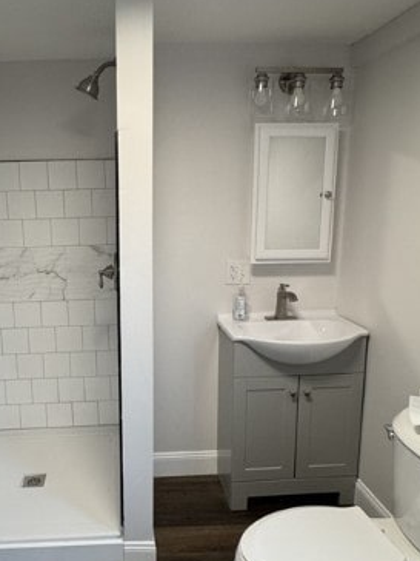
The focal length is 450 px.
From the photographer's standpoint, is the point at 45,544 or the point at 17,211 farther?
the point at 17,211

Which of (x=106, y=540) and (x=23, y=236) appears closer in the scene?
(x=106, y=540)

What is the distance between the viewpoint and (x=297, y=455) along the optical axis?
2.26 m

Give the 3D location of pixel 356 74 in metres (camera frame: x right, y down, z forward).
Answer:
(0.68, -1.00, 2.39)

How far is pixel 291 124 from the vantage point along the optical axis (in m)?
2.35

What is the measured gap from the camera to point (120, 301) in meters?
1.61

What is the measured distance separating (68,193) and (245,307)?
44.7 inches

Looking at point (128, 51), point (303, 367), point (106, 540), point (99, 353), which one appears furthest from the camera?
point (99, 353)

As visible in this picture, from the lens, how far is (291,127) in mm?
2348

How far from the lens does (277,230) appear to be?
2422 mm

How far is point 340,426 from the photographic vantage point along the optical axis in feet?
7.49

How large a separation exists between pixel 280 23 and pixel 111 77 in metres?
0.86

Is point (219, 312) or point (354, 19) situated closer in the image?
point (354, 19)

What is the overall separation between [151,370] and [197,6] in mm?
1392

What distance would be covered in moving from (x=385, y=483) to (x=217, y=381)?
34.2 inches

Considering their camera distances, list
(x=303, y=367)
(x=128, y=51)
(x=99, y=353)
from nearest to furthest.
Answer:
(x=128, y=51) → (x=303, y=367) → (x=99, y=353)

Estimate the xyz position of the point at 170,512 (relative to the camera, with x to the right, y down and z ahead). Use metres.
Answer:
(-0.22, 1.14, 2.20)

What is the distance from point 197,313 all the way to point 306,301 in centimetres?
59

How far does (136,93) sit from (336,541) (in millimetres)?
1546

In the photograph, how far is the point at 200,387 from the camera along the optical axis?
8.13 feet

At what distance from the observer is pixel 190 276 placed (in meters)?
2.39

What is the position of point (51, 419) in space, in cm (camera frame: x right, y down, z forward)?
(-97, 84, 259)

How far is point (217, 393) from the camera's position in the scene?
2.49 meters
